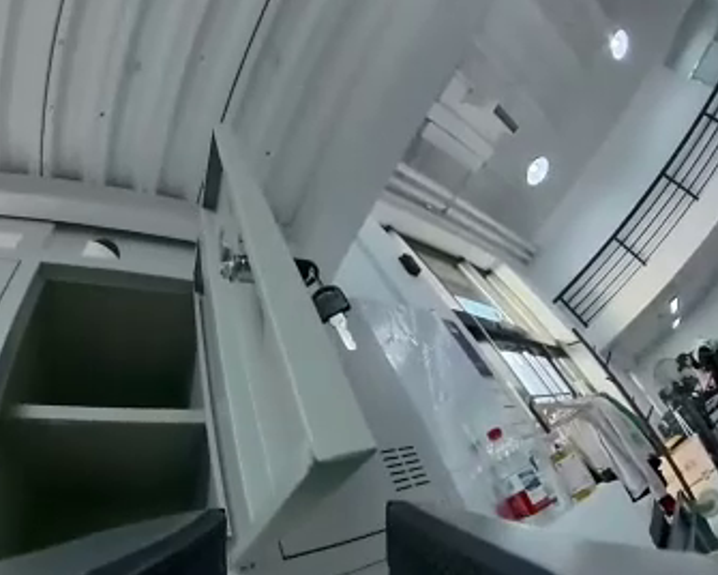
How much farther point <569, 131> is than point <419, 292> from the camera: 2.8 m.
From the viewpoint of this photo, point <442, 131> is 4.2 m away.
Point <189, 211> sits 1.3 m from the camera.
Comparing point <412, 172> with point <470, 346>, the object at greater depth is point <412, 172>.
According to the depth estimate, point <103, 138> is 1.1 m from the camera.
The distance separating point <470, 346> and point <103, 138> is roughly 2.2 m.
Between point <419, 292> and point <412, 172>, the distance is 2.5 m.
